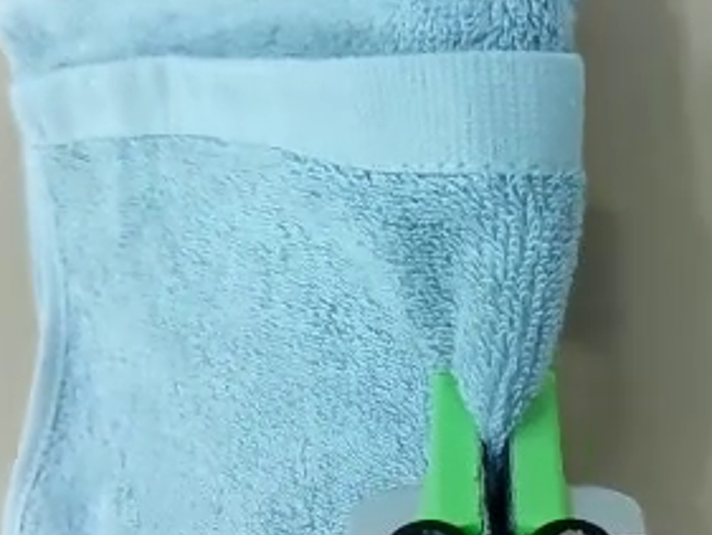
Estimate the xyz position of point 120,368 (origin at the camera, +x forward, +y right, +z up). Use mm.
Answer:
(218, -57, -25)

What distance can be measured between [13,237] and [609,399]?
0.18m

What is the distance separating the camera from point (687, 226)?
0.18m

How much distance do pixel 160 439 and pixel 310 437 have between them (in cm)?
4.4

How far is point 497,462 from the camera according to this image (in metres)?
0.13

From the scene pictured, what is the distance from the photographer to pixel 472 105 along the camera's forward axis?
0.13 meters

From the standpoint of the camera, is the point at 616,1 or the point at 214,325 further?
the point at 214,325

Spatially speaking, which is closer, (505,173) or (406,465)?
(505,173)

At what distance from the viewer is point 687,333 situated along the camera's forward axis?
0.19 meters

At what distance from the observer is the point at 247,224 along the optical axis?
190 mm

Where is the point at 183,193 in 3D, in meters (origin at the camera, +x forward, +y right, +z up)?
(0.200, -0.038, 0.016)

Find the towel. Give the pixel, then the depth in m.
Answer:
(290, 226), 0.183 m

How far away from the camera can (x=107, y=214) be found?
0.21m

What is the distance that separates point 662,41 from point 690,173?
0.092 ft

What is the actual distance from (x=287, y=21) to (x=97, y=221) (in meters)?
0.07

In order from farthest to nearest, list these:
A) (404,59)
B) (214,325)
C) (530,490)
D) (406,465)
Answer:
(214,325), (406,465), (404,59), (530,490)

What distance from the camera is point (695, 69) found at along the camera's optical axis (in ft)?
0.57

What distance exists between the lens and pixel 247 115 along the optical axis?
0.18 metres
